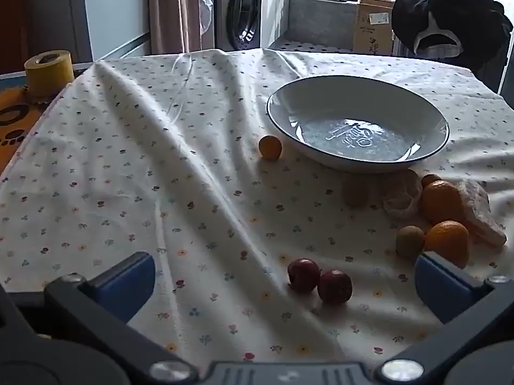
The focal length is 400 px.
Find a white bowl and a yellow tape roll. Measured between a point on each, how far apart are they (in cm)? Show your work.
White bowl: pixel (351, 124), depth ≈ 48.5 cm
Yellow tape roll: pixel (49, 71), depth ≈ 52.4 cm
Gap in the image plane ≈ 45.6 cm
Depth gap = 52.4 - 48.5 = 3.9 cm
Distance = √(gap in the image plane² + depth gap²) = √(45.6² + 3.9²) = 45.8 cm
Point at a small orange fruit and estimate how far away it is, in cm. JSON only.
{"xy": [446, 239], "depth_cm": 29.0}
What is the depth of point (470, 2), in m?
1.23
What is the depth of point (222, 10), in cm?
180.4
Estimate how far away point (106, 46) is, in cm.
108.6
